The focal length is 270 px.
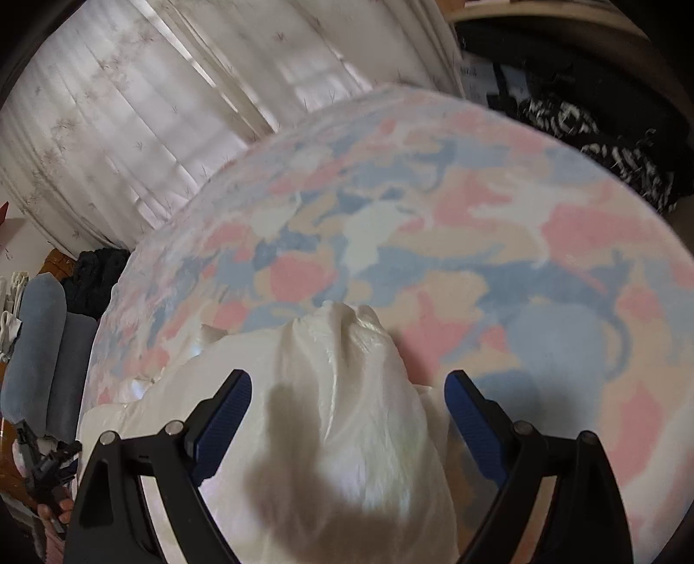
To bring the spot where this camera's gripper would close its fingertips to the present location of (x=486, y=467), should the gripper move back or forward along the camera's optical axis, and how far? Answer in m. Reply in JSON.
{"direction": "back", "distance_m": 0.064}

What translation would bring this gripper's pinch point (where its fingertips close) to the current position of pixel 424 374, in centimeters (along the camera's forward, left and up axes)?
(6.5, -5.8, -2.1)

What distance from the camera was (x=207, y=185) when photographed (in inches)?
36.48

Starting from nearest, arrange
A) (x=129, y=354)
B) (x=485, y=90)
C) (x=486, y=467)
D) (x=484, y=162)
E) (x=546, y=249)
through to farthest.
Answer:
(x=486, y=467) < (x=546, y=249) < (x=484, y=162) < (x=129, y=354) < (x=485, y=90)

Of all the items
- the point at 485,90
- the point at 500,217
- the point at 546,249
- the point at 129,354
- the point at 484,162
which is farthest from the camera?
the point at 485,90

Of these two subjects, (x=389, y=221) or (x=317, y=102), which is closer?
(x=389, y=221)

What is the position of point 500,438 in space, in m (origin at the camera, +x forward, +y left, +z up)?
(0.062, -0.045, -0.041)

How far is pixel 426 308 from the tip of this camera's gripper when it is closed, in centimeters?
11.9

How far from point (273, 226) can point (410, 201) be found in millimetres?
236

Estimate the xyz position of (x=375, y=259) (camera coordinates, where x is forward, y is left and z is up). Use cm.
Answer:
(28.4, -3.0, 4.3)

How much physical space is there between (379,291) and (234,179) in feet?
2.399

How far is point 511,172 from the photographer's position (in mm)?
255

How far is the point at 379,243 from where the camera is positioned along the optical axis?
0.295 meters

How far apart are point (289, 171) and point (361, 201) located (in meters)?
0.284

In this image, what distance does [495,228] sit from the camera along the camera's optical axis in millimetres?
229

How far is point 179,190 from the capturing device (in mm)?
1043

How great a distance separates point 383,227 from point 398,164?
0.139 meters

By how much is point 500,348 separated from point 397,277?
0.121 meters

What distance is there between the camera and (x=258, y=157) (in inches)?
29.72

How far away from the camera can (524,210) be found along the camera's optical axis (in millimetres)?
221

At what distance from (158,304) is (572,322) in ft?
2.334

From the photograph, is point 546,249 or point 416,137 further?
point 416,137

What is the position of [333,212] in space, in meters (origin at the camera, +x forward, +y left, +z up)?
(0.369, 0.020, 0.124)

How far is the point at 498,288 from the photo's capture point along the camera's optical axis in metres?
0.199

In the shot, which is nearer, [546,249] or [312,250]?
[546,249]

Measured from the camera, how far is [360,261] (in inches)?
11.57

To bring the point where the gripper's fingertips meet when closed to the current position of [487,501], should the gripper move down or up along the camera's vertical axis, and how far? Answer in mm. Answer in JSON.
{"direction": "down", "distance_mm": 95}
